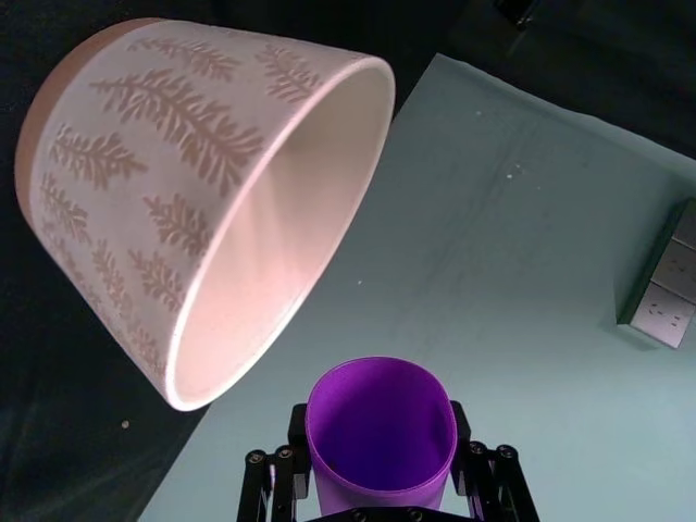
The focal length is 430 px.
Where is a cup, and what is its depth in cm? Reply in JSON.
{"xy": [197, 160], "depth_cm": 9.5}
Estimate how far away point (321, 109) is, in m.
0.173
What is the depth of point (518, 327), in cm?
76.9
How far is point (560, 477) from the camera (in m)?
0.722
